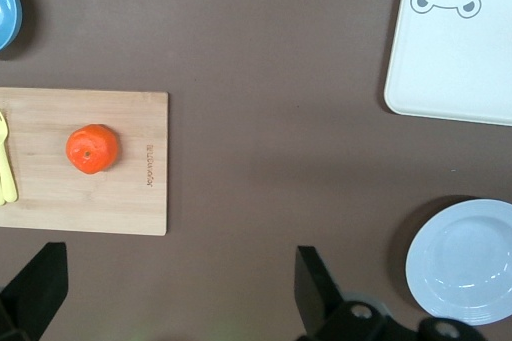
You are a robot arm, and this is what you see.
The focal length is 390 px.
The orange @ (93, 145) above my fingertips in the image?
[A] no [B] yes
[B] yes
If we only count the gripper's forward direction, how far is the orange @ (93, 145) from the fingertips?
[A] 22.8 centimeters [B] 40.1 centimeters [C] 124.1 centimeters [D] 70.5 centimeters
[B] 40.1 centimeters
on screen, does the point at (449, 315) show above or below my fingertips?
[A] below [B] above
[A] below
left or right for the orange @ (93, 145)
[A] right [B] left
[B] left
